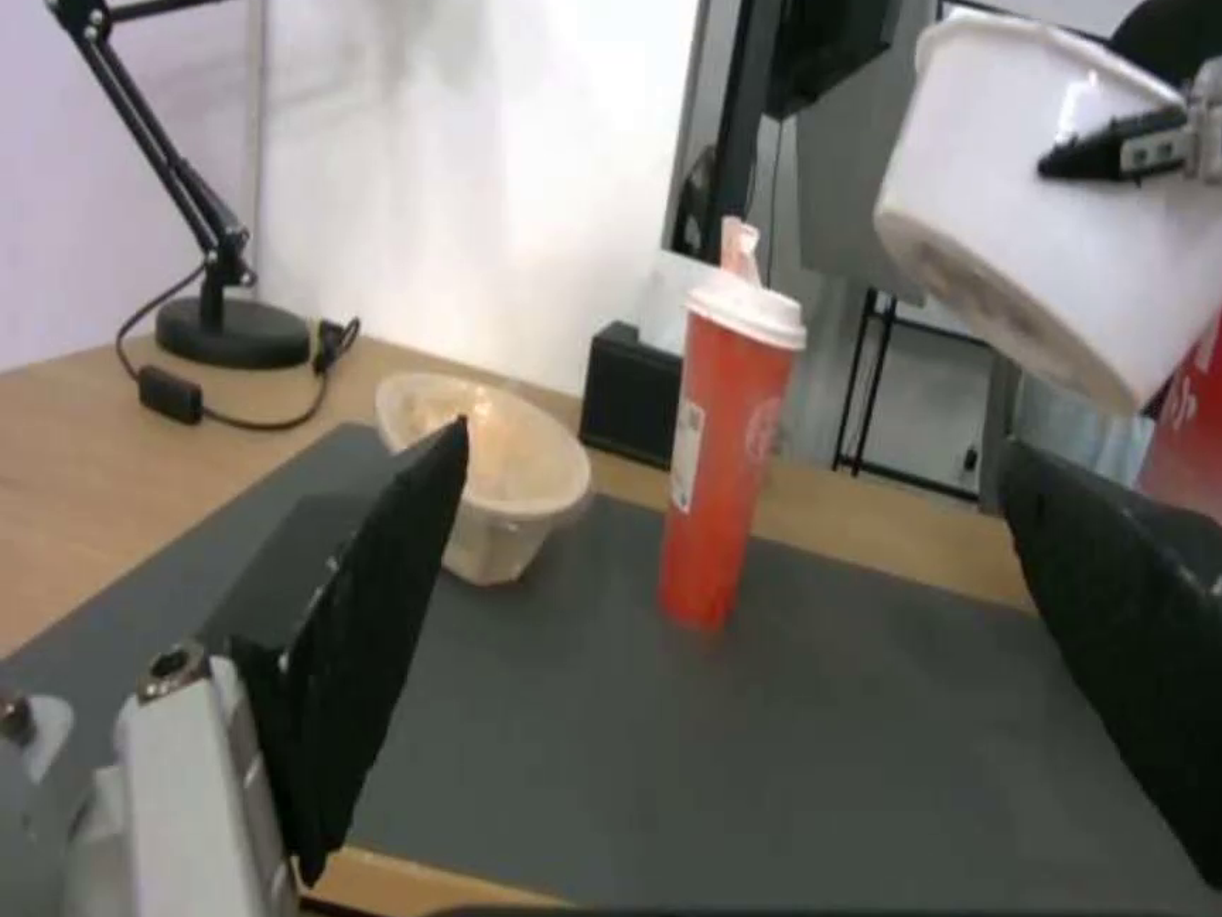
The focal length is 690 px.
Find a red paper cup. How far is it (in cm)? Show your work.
Pixel: (747, 334)
Edges: (673, 447), (769, 457)
Span in pixels = √((769 − 673)² + (457 − 447)²) = 97 px
Physical span ≈ 6.6 cm
Distance from the camera = focal length × physical span ÷ span in pixels = 690 × 6.6 ÷ 97 = 46.9 cm
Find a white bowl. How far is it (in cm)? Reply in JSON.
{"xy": [531, 469], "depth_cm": 55.0}
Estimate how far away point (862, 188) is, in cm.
198.7
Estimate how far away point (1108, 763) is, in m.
0.484
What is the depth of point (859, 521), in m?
0.780
